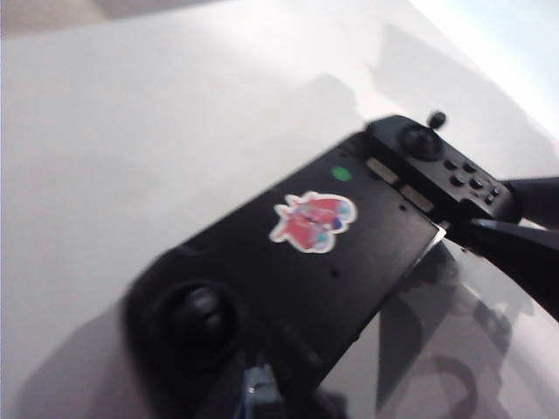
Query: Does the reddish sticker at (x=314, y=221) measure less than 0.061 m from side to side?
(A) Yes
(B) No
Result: A
